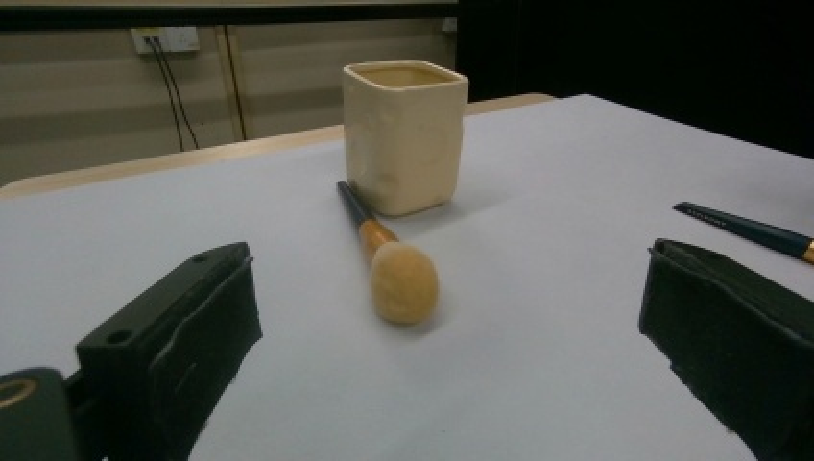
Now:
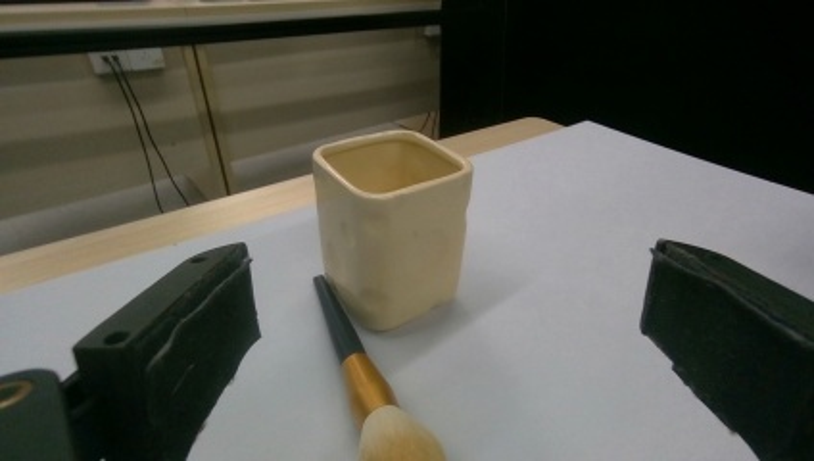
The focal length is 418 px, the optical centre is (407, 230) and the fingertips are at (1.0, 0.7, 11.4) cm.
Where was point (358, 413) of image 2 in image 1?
[370, 254]
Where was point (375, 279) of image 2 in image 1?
[389, 164]
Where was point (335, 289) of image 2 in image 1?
[355, 188]
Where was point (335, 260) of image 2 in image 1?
[356, 158]
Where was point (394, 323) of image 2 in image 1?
[402, 210]
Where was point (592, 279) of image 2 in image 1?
[572, 197]
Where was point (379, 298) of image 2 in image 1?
[391, 182]
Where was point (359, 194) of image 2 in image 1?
[379, 88]
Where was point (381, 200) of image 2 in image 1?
[395, 92]
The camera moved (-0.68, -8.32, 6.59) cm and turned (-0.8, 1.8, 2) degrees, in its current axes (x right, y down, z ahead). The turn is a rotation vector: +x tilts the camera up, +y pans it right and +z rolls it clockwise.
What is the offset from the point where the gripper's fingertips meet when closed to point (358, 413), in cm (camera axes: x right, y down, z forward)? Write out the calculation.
In image 1: (370, 254)
Lens distortion: small
With the camera's turn undone = (370, 254) rotated by (0.8, -1.8, -2) degrees = (358, 250)
Disparity in y = 250 - 413 = -163 px
Pixels from centre = 250 - 230 = 20 px
Depth = (focal length · move down - pixels from centre · move ahead) / disparity = (418 · (-8.32) - 20 · 6.59) / (-163) = (-3477.76 - 131.8) / (-163) = -3609.56 / (-163) = 22.1 cm
Right of the camera = (x - centre x) · depth / focal length = (358 - 407) · 22.1 / 418 = -2.6 cm
Down from the camera = (y - centre y) · depth / focal length = (413 - 230) · 22.1 / 418 = 9.7 cm
From the fingertips = (right, down, depth) - fingertips = (-2.6, 9.7, 22.1) - (1.0, 0.7, 11.4) = (-3.6, 9.0, 10.7) cm
Would the fingertips close on that exact spot? no
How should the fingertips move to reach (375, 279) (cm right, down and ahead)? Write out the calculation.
In image 1: (389, 164)
Lens distortion: small
With the camera's turn undone = (389, 164) rotated by (0.8, -1.8, -2) degrees = (373, 159)
Disparity in y = 159 - 279 = -120 px
Pixels from centre = 159 - 230 = -71 px
Depth = (focal length · move down - pixels from centre · move ahead) / disparity = (418 · (-8.32) - (-71) · 6.59) / (-120) = (-3477.76 - (-467.89)) / (-120) = -3009.87 / (-120) = 25.1 cm
Right of the camera = (x - centre x) · depth / focal length = (375 - 407) · 25.1 / 418 = -1.9 cm
Down from the camera = (y - centre y) · depth / focal length = (279 - 230) · 25.1 / 418 = 2.9 cm
From the fingertips = (right, down, depth) - fingertips = (-1.9, 2.9, 25.1) - (1.0, 0.7, 11.4) = (-2.9, 2.2, 13.7) cm
Would the fingertips close on that exact spot? no
